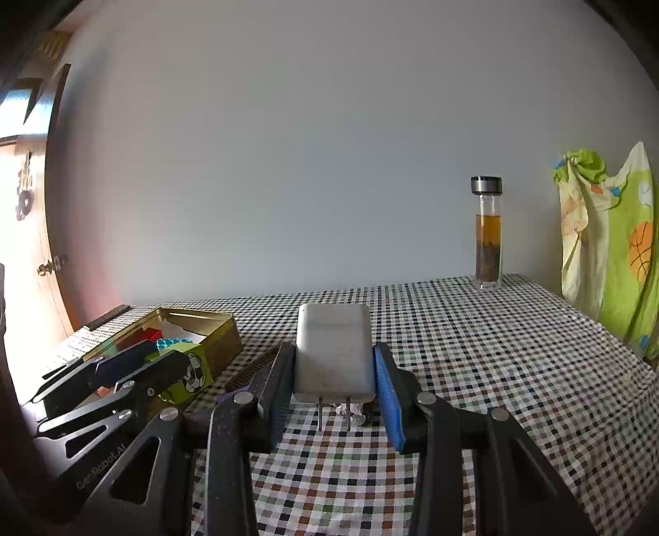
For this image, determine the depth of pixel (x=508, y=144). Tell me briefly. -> Close to 0.389 m.
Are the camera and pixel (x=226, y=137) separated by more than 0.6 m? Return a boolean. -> false
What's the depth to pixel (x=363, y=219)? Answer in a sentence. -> It's roughly 0.482 m from the lens.
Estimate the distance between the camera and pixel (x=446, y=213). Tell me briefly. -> Roughly 0.459 m from the viewpoint.
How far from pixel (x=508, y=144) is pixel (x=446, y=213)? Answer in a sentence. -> It comes to 0.234 m.
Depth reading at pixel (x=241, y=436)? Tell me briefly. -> 0.059 m.
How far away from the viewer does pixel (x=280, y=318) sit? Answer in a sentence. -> It's about 0.421 m away.
